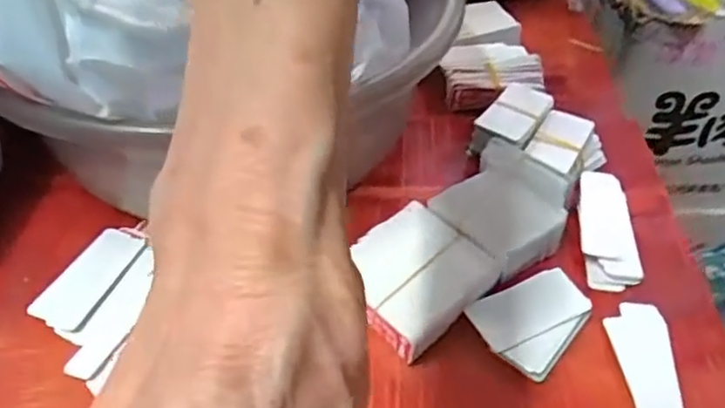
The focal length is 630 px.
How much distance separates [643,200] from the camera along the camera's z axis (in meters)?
0.391

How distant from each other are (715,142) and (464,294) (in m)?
0.640

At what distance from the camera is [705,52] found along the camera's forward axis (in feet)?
2.338

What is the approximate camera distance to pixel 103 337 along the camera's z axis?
32.2cm

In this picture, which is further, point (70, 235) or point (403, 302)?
point (70, 235)

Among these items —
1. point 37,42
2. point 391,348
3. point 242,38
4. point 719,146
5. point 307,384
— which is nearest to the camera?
point 307,384

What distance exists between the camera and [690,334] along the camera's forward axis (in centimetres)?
32.3

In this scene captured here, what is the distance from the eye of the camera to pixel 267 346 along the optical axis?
0.347 feet

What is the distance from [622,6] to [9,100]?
2.066ft

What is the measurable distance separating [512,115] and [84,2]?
0.886 feet

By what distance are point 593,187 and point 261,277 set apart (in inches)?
12.81

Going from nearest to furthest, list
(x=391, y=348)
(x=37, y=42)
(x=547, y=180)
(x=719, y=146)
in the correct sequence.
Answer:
(x=37, y=42) → (x=391, y=348) → (x=547, y=180) → (x=719, y=146)

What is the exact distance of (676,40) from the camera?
69.3cm

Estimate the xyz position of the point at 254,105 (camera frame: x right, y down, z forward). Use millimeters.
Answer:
(-21, -19, 123)

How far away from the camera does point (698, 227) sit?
3.029ft

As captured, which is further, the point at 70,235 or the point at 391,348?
the point at 70,235

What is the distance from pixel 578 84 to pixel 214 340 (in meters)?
0.440

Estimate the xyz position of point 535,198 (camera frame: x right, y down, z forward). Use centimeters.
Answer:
(9.6, -0.3, 35.2)

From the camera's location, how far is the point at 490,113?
0.406 m

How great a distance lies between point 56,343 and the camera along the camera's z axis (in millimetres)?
318

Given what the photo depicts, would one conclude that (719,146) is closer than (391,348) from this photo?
No

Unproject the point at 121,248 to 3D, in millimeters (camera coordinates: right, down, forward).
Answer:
(-138, 26, 361)

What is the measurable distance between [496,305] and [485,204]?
0.186ft
